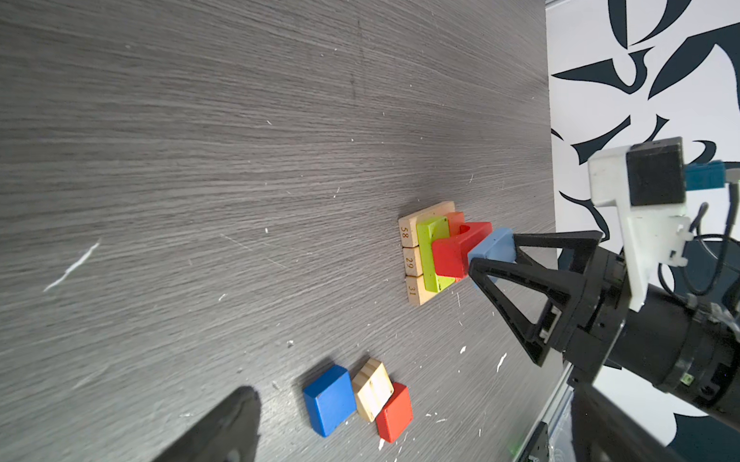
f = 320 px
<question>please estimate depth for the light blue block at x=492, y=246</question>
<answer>around 244 millimetres</answer>
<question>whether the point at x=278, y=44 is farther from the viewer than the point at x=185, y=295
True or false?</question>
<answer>true</answer>
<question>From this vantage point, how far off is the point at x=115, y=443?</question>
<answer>around 163 millimetres</answer>
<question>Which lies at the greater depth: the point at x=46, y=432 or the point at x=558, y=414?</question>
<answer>the point at x=558, y=414</answer>
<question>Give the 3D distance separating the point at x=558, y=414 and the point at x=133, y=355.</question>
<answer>around 694 millimetres</answer>
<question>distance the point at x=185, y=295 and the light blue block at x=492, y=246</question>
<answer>around 202 millimetres</answer>
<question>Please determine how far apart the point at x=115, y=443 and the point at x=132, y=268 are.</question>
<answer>around 73 millimetres</answer>
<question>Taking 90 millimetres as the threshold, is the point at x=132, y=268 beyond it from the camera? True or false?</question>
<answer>true</answer>
